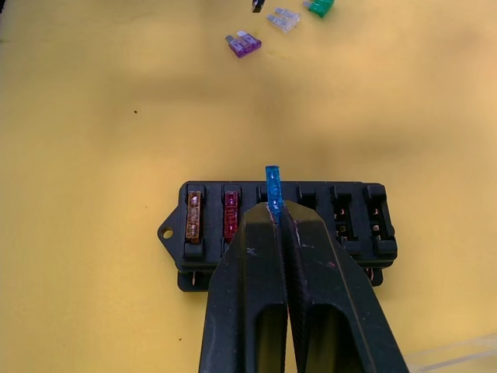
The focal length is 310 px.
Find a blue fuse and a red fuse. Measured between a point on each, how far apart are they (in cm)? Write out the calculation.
Blue fuse: pixel (275, 200), depth ~ 9.7 cm
Red fuse: pixel (192, 235), depth ~ 11.8 cm
Offset in the image plane ~ 3.3 cm
Depth offset = 11.8 - 9.7 = 2.1 cm
Distance = sqrt(offset in the image plane**2 + depth offset**2) = sqrt(3.3**2 + 2.1**2) = 3.9 cm
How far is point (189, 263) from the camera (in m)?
0.12
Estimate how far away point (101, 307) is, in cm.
13.4
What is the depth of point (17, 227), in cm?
14.4
